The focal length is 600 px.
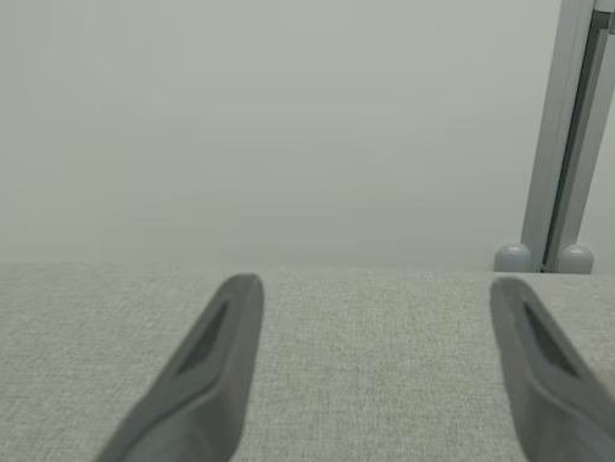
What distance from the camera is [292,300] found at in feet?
1.116

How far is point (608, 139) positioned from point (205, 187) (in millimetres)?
417

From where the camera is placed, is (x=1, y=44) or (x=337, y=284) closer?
(x=337, y=284)

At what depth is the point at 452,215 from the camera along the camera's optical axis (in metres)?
0.626

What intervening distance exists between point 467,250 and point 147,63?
0.374m

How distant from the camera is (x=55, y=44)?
23.78 inches

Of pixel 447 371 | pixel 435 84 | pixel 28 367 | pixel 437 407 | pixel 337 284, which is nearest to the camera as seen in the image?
pixel 437 407

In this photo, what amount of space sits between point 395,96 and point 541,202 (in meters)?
0.194

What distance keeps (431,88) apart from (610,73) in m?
0.172

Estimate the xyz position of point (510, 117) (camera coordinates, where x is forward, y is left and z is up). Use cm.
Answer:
(57.2, -20.1, 11.2)

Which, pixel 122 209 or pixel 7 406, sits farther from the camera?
pixel 122 209

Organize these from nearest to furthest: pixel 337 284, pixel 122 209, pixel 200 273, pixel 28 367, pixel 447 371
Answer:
pixel 447 371 → pixel 28 367 → pixel 337 284 → pixel 200 273 → pixel 122 209

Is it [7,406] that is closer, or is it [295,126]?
[7,406]

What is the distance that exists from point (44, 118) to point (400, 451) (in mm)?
545

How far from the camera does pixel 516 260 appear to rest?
633 millimetres

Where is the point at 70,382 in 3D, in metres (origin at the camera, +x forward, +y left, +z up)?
(0.283, 0.105, -0.068)

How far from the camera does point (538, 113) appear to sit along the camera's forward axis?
22.33 inches

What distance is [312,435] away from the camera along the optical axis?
238 mm

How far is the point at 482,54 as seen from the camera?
0.549 meters

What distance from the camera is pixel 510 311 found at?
9.2cm

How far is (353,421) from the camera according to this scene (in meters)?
0.244

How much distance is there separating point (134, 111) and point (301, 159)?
0.554ft

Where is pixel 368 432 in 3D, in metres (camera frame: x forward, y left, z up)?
(0.236, -0.025, -0.081)
